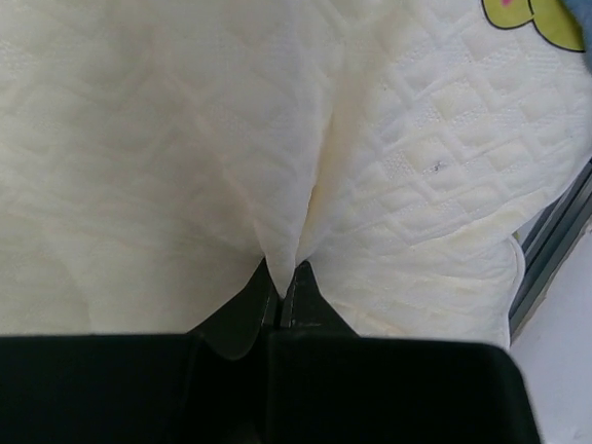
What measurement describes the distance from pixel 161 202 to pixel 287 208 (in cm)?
4.9

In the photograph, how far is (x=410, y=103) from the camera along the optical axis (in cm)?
14.8

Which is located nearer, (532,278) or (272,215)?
(272,215)

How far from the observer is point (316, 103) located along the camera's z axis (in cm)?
14.3

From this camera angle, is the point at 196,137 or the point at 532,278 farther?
the point at 532,278

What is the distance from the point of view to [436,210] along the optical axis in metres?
0.157

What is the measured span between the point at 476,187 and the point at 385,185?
0.125 feet

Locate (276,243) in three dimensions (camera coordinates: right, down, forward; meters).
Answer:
(-0.007, 0.007, 0.143)

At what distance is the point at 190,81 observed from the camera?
0.139m

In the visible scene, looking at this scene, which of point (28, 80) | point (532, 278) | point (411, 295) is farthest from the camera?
point (532, 278)

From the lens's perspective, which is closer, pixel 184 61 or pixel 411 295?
pixel 184 61

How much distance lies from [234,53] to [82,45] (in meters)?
0.050

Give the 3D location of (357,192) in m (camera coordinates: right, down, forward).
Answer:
(0.023, -0.011, 0.150)

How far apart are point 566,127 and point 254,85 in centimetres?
12.7

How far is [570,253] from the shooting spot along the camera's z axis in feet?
1.008

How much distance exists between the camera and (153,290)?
0.163 m

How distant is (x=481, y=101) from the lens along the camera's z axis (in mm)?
152

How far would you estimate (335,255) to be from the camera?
0.156 metres

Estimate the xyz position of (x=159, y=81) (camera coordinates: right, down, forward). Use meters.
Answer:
(-0.047, -0.049, 0.140)

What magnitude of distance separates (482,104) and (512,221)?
5.0 centimetres

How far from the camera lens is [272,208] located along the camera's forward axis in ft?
0.475

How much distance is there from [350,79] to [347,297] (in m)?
0.085

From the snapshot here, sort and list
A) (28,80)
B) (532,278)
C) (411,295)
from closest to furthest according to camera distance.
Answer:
(28,80) → (411,295) → (532,278)
